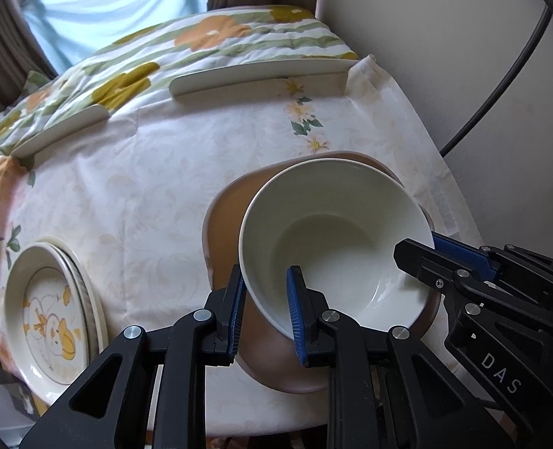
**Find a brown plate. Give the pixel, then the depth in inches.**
(229, 224), 5.6 inches

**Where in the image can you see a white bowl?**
(335, 239)

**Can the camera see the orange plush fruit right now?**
No

